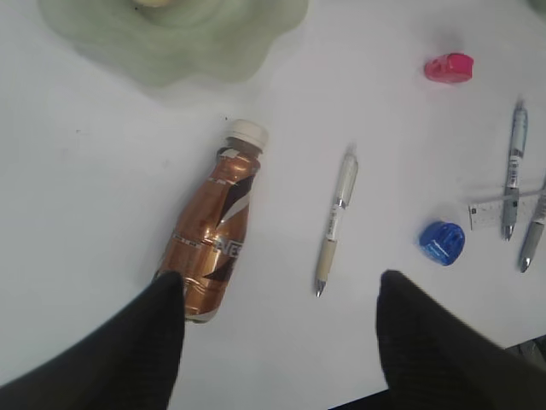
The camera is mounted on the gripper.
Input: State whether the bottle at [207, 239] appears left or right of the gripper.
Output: Easy: left.
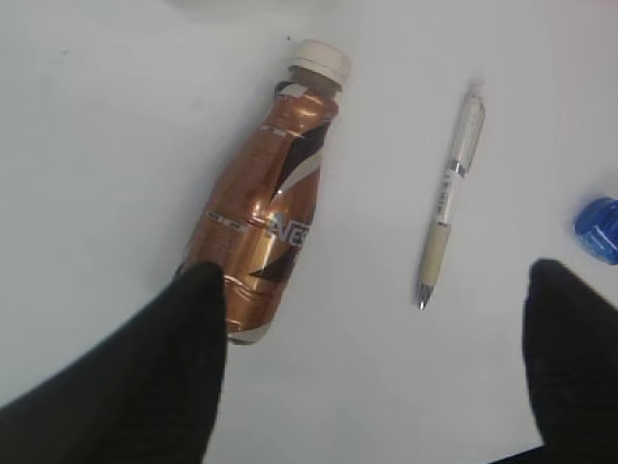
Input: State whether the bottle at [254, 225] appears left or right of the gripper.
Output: Easy: left.
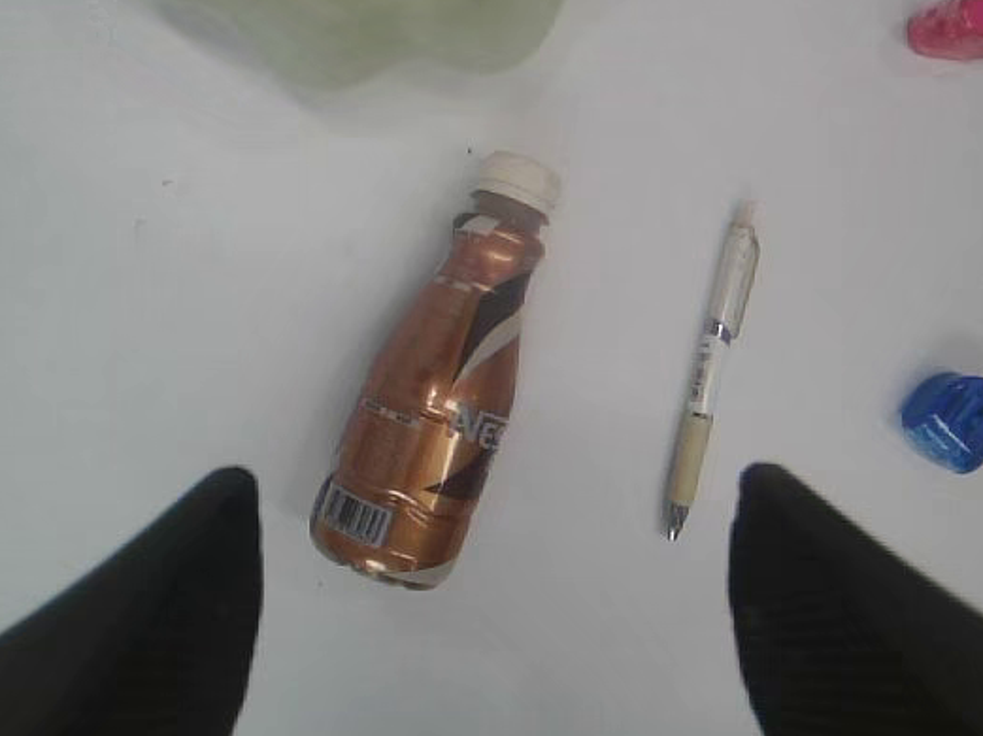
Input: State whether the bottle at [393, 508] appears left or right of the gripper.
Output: Easy: left.
